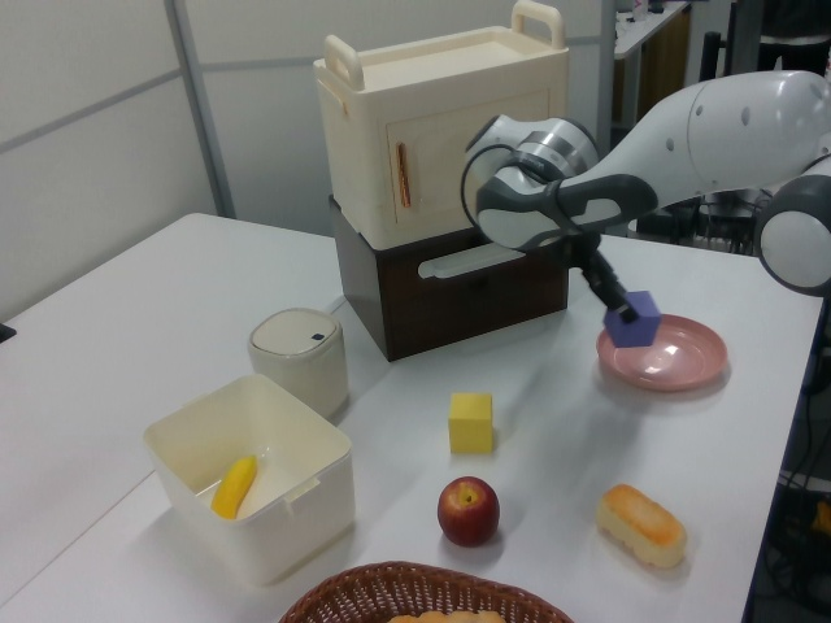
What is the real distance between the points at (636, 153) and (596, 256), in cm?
35.9
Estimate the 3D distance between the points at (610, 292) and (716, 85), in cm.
39.3
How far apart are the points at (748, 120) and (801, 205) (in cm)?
10.9
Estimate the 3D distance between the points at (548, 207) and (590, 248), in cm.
23.1
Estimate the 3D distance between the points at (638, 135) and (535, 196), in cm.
13.9
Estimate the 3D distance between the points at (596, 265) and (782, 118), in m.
0.441
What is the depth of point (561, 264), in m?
1.129
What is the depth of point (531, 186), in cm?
93.9
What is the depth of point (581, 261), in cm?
111.1
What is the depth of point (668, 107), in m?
0.796
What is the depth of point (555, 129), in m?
0.981
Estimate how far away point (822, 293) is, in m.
0.665
